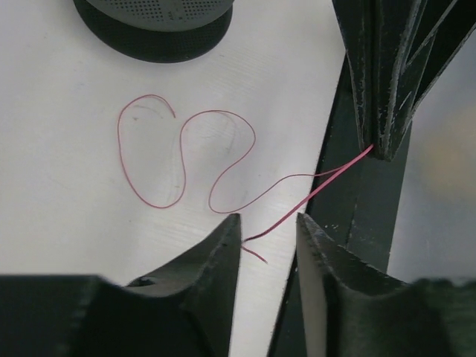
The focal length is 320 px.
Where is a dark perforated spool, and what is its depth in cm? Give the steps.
Pixel: (163, 40)
Opposite edges: (93, 31), (225, 31)
Apparent size = 225 − 93 = 132 px
True size ≈ 15.7 cm
Depth = focal length × true size / apparent size = 320 × 15.7 / 132 = 38.1 cm
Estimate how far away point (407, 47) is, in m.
0.11
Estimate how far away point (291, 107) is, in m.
0.44
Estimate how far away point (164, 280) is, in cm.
7.4
